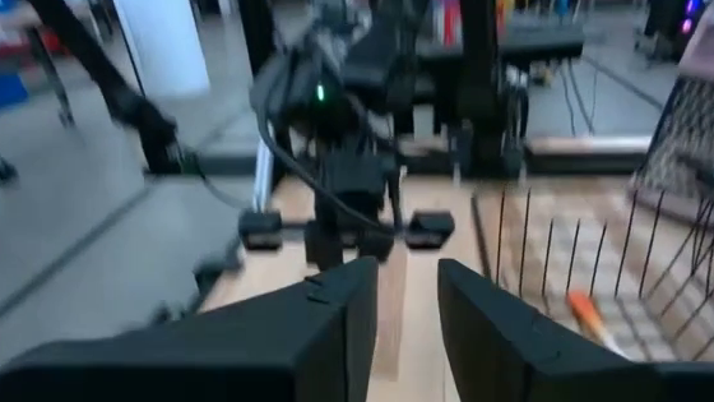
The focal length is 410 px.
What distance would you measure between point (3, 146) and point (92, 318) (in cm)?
282.3

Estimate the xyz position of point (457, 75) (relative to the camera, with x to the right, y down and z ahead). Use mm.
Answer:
(232, -289, 953)

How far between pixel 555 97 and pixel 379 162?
3.857 m

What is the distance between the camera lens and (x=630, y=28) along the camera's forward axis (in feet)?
17.479

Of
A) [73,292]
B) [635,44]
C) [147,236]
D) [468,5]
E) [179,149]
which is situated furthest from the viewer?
[635,44]

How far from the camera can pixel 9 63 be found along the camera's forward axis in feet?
11.111

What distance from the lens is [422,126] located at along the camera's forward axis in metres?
1.049

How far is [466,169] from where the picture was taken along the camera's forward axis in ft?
2.285

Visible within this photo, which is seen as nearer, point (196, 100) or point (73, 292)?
point (73, 292)

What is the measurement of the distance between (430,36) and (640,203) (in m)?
0.651

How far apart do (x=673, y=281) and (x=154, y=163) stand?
2.731 ft

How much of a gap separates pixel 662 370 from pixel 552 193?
2.187ft

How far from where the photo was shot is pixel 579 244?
0.527 meters

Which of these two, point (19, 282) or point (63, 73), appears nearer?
point (19, 282)

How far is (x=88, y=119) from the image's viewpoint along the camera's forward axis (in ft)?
13.415

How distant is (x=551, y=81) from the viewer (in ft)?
13.285

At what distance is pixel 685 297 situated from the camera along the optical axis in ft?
1.414

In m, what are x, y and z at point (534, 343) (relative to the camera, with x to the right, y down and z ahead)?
(0.027, 0.022, 0.062)

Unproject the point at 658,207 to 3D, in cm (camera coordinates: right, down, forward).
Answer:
(41.6, 0.9, 55.3)

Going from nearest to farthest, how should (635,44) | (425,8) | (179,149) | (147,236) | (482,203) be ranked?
(425,8), (482,203), (179,149), (147,236), (635,44)

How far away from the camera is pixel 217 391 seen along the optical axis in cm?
3.4

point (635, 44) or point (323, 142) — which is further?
point (635, 44)

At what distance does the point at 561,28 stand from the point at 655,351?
90.4cm
